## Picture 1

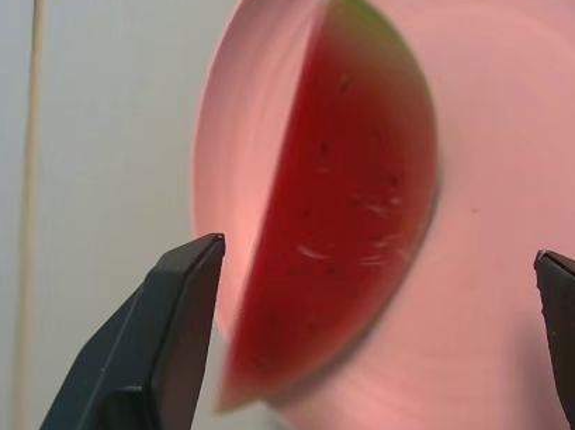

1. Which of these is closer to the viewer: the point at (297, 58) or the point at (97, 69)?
The point at (297, 58) is nearer the lens.
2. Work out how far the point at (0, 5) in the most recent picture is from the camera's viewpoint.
Maybe 400 millimeters.
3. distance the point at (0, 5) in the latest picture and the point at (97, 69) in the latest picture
Approximately 136 millimeters.
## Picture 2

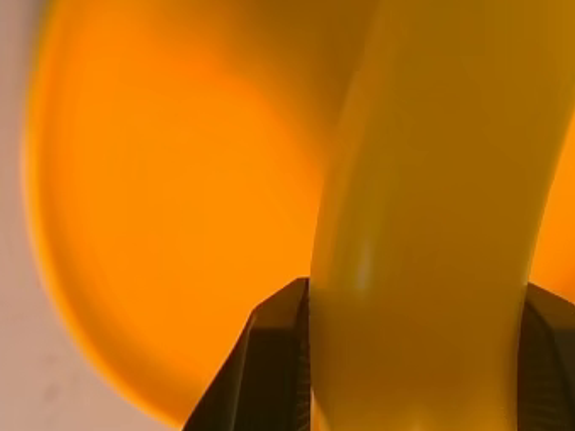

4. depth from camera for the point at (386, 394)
Depth: 100 millimeters.
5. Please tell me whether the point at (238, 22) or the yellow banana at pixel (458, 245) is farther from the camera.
It would be the point at (238, 22).
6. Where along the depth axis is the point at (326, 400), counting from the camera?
Roughly 107 millimeters.
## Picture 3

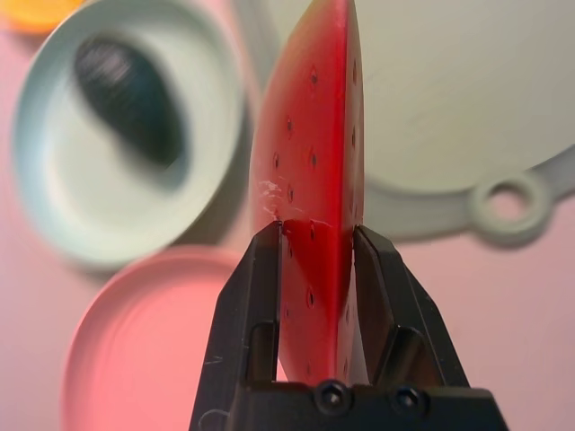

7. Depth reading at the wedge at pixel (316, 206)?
About 103 millimeters.
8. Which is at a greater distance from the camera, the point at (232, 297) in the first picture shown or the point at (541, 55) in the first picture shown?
It would be the point at (232, 297) in the first picture shown.
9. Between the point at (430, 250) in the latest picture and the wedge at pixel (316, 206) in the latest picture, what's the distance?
Just about 120 millimeters.
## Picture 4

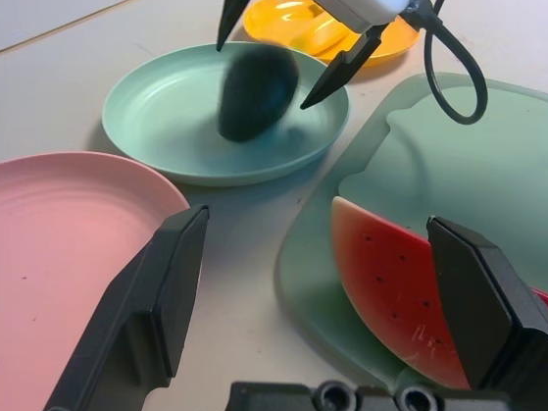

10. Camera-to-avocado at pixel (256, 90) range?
Estimated at 290 millimeters.
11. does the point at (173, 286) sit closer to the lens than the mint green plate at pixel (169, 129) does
yes
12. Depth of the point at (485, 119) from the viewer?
The camera is 330 millimeters from the point at (485, 119).
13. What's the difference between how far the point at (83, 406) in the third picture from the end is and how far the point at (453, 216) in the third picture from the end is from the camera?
Around 107 millimeters deeper.
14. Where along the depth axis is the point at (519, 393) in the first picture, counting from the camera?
It's 155 millimeters away.
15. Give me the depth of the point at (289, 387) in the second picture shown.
90 millimeters or so.
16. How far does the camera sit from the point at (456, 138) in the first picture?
Estimated at 170 millimeters.
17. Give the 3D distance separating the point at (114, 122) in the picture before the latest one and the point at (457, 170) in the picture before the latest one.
Roughly 208 millimeters in a straight line.
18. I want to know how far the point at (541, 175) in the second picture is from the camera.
I'd say 96 millimeters.
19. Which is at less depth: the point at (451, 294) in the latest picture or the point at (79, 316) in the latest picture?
The point at (451, 294) in the latest picture, by the look of it.
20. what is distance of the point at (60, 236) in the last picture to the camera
It's about 247 millimeters away.
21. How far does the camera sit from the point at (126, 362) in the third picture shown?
Maybe 241 millimeters.
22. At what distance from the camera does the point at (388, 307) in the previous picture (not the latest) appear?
Around 83 millimeters.
